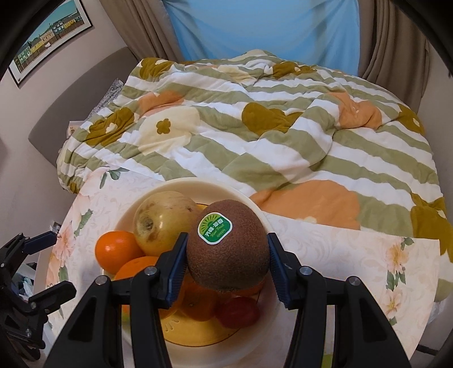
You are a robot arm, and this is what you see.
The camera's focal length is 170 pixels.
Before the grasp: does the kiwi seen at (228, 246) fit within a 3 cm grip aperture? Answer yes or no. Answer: no
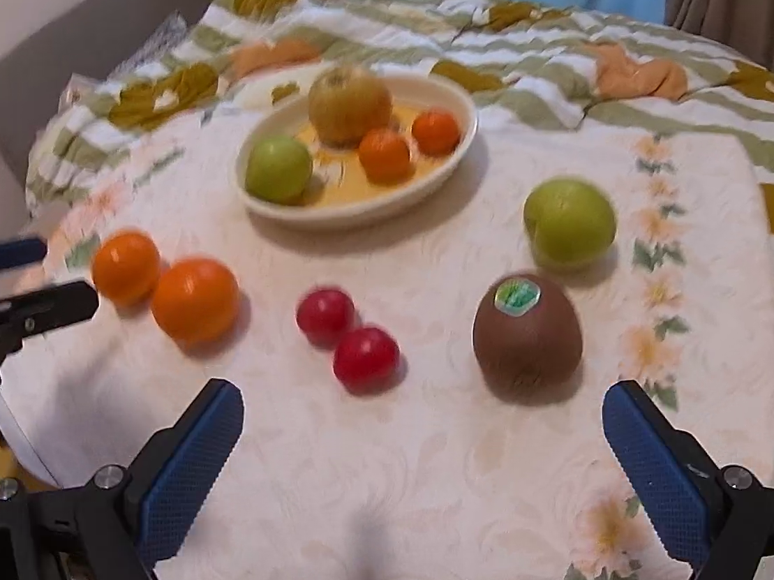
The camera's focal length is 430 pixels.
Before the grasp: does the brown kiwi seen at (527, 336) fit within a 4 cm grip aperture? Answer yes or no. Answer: no
